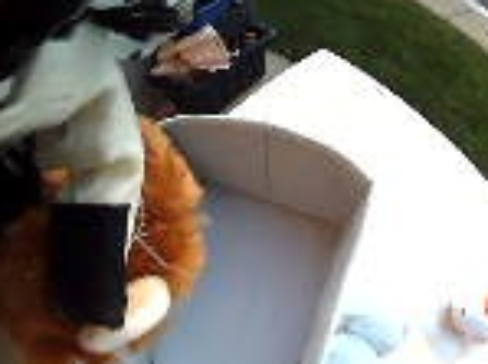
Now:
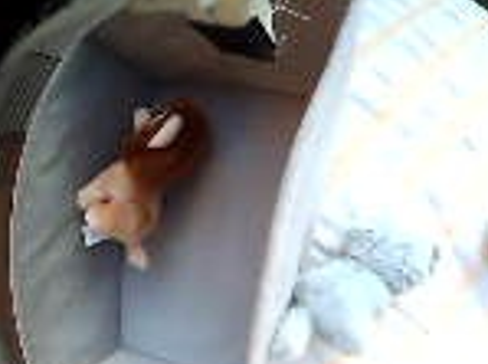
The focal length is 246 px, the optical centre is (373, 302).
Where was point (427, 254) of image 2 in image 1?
[399, 330]
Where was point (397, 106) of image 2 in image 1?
[379, 225]
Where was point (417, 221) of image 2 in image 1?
[391, 305]
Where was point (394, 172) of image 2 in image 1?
[376, 272]
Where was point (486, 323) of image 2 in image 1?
out of view
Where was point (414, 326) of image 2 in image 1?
out of view
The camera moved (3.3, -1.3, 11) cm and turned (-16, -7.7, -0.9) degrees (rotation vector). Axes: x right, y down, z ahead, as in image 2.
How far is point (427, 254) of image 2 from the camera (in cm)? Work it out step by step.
Match in image 1: (399, 330)
Lens distortion: small
With the camera's turn undone = (399, 330) rotated by (16, 7.7, 0.9) degrees = (434, 261)
Shift in x = 434 − 427 = 7 px, too small to triangulate
Depth ≈ 20.0 cm
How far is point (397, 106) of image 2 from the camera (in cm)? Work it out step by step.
Match in image 1: (379, 225)
Lens distortion: too large to triangulate
Depth ≈ 21.4 cm
